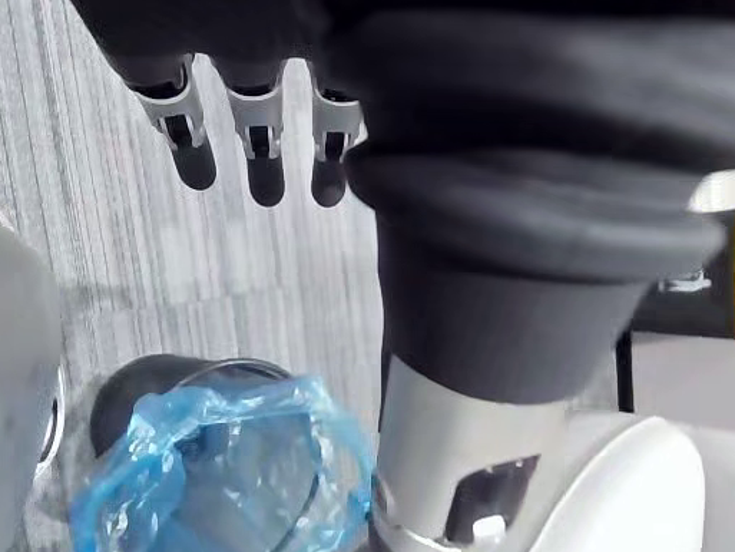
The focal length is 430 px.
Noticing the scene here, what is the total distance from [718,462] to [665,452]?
0.807 feet

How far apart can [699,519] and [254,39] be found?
4.081ft

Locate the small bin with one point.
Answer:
(133, 400)

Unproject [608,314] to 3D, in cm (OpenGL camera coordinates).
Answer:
(3.5, -0.6, -6.5)

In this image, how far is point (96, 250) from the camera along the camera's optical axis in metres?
0.54

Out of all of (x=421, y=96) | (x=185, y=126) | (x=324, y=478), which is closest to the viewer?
(x=421, y=96)

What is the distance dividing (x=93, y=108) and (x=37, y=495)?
0.48 meters

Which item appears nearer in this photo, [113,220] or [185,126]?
[185,126]

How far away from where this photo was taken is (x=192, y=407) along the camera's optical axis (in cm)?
34.0

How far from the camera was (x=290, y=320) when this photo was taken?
0.73 m

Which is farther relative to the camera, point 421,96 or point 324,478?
point 324,478

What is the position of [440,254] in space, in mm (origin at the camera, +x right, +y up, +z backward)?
(10, 3, -62)

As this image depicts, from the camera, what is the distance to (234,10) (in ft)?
0.21

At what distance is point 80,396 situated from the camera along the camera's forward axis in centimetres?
53.1

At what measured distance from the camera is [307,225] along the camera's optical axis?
0.75 m

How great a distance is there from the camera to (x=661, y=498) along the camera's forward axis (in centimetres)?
76.2

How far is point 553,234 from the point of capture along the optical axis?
56 mm

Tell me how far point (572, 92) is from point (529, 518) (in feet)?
2.53
